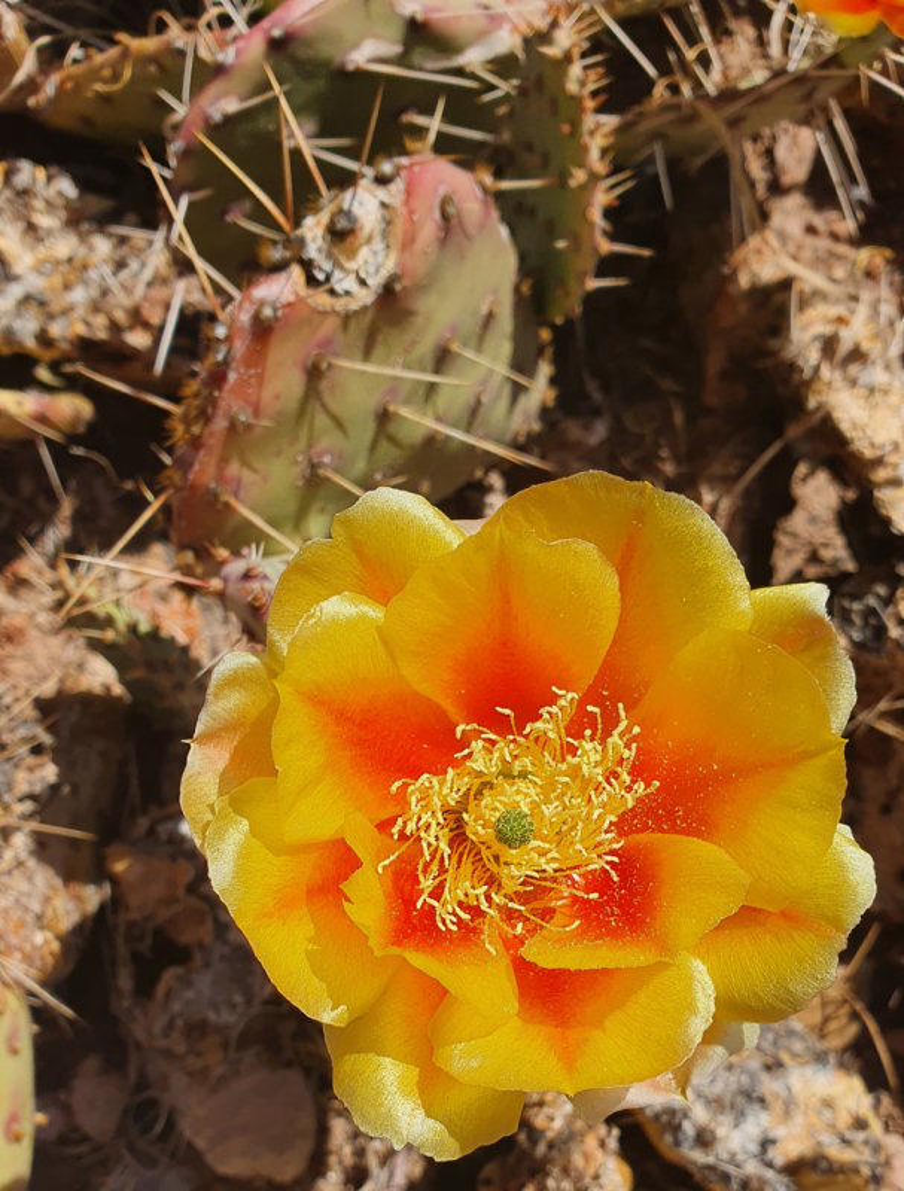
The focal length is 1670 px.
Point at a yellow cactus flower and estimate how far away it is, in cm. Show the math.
Location: (533, 806)
Edges: (218, 889), (849, 710)
Size in the image = √((849 − 218)² + (889 − 710)²) = 656 px
Actual size ≈ 7.4 cm
Depth = focal length × actual size ÷ size in the image = 1670 × 7.4 ÷ 656 = 18.8 cm
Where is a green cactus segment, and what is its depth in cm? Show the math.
Location: (358, 363)
Edges: (194, 542), (495, 209)
Size in the image = √((495 − 194)² + (542 − 209)²) = 449 px
Actual size ≈ 6.0 cm
Depth = focal length × actual size ÷ size in the image = 1670 × 6.0 ÷ 449 = 22.3 cm
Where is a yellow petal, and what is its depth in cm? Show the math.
Location: (580, 1027)
Edges: (437, 1054), (711, 1007)
Size in the image = √((711 − 437)² + (1054 − 1007)²) = 278 px
Actual size ≈ 3.0 cm
Depth = focal length × actual size ÷ size in the image = 1670 × 3.0 ÷ 278 = 18.0 cm
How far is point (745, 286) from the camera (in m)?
0.277
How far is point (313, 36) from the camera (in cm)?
21.5
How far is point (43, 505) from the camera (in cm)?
28.5
